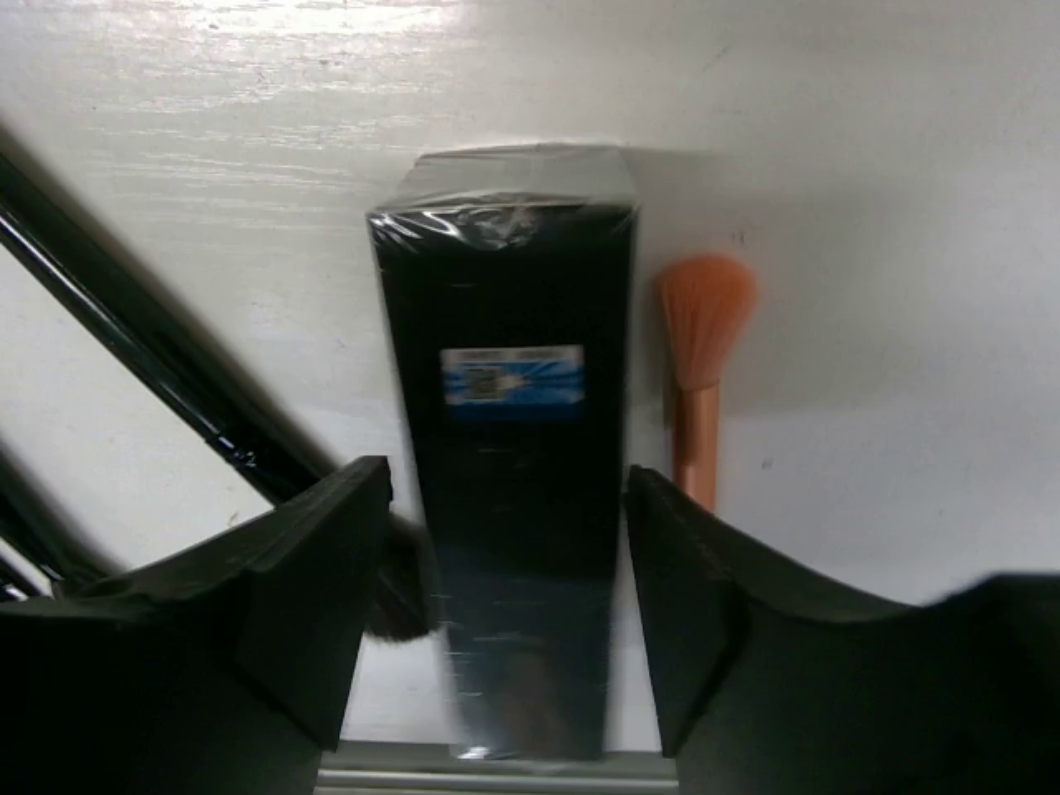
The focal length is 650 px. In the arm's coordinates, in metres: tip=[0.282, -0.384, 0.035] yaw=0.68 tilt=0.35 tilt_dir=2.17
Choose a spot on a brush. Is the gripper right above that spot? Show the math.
Brush: pixel (708, 293)
Spot straight below the gripper: (503, 476)
Gap right in the image ≈ 0.044 m
Gap up in the image ≈ 0.040 m
Image right, in the arm's axes = (cos(yaw), sin(yaw)) = (cos(0.68), sin(0.68)) = (0.778, 0.629)
Image up, in the arm's axes = (-sin(yaw), cos(yaw)) = (-0.629, 0.778)
Move = gap right × image right + gap up × image up = 0.044 × (0.778, 0.629) + 0.040 × (-0.629, 0.778) = (0.009, 0.059) m
New position = tip + move = (0.282, -0.384) + (0.009, 0.059) = (0.291, -0.325) m
Length of the move = √(0.009² + 0.059²) = 0.060 m
Lined up (within 0.02 m)? 0.060 ≥ 0.02, so no
